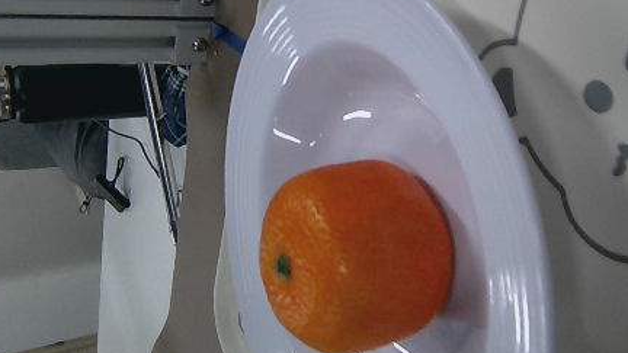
Which is the more distant of the round plate at pixel (353, 73) and the orange at pixel (358, 243)? Use a full sentence.

Of the round plate at pixel (353, 73) and the orange at pixel (358, 243), the one farther from the camera is the round plate.

Teleop here, how wide is the orange at pixel (358, 243) so I can set the jaws? Use a full sentence.

The estimated width of the orange at pixel (358, 243) is 0.069 metres.

